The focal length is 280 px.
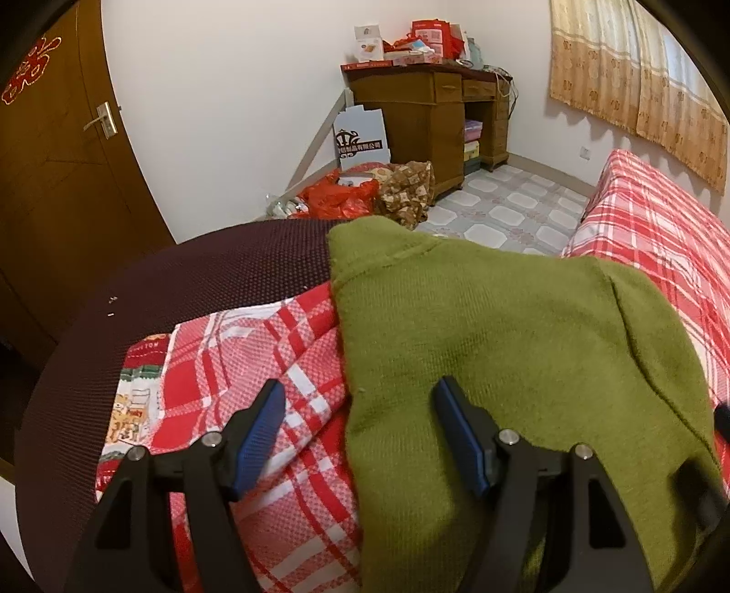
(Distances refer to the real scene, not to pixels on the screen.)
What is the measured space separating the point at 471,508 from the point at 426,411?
0.141ft

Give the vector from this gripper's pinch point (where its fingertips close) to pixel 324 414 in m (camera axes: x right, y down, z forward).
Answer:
(-0.014, 0.010, -0.015)

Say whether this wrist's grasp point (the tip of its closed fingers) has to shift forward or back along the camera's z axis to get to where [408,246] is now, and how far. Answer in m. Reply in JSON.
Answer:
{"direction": "forward", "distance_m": 0.029}

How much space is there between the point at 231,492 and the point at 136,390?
0.158 m

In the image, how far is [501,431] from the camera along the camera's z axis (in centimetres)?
7.3

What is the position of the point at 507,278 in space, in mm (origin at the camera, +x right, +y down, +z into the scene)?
(82, -18, 137)

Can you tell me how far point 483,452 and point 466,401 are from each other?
0.025 metres

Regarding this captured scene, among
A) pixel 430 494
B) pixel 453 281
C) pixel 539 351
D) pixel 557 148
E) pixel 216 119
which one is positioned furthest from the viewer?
pixel 557 148

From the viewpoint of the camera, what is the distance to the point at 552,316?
0.386 feet

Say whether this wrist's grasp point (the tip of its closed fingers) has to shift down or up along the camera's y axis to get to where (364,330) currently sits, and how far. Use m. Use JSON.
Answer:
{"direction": "up", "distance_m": 0.026}

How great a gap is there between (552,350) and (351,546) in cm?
12.3

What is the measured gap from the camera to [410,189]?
4.005ft

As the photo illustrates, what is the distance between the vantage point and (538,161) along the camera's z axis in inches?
61.26

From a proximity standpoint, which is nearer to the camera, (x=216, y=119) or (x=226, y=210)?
(x=216, y=119)

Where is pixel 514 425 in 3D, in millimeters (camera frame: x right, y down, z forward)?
(62, 45, 92)

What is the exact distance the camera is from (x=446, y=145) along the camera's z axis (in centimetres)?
119.5

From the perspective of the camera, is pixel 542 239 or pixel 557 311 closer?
pixel 557 311

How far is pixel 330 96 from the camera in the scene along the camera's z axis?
1.130m

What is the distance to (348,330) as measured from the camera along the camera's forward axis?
0.437 ft

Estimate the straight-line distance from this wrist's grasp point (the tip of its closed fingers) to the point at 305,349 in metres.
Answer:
0.031

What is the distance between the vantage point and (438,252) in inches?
6.06

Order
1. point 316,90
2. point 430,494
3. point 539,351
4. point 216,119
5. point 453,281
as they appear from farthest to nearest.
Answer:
point 316,90, point 216,119, point 453,281, point 539,351, point 430,494

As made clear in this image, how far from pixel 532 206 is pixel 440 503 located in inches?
68.60

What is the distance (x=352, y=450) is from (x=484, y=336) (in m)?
0.076

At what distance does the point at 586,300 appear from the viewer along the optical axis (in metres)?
0.121

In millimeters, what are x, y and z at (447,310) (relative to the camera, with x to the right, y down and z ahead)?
(43, 0, 129)

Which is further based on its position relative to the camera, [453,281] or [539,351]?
[453,281]
